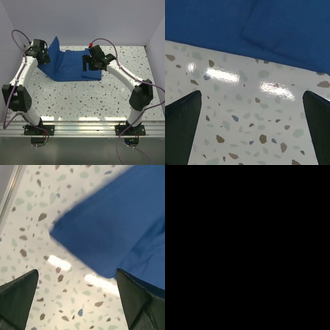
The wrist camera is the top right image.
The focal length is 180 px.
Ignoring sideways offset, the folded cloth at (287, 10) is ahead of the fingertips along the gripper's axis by 0.16 m.
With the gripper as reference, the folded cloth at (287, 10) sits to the right.
